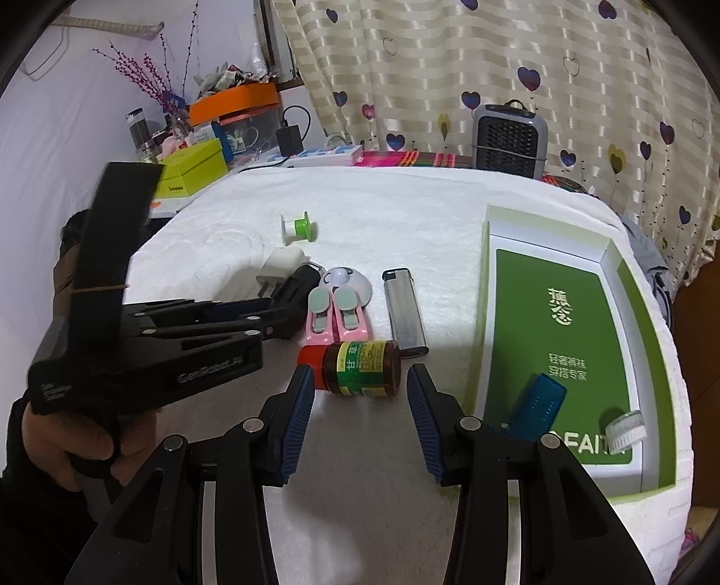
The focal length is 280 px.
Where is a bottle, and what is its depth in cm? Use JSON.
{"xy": [353, 368], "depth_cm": 14.1}
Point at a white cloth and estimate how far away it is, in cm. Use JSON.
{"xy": [361, 512], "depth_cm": 11.1}
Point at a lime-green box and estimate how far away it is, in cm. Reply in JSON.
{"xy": [193, 167], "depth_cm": 54.5}
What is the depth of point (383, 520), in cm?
10.6
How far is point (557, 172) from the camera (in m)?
0.54
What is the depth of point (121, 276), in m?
0.08
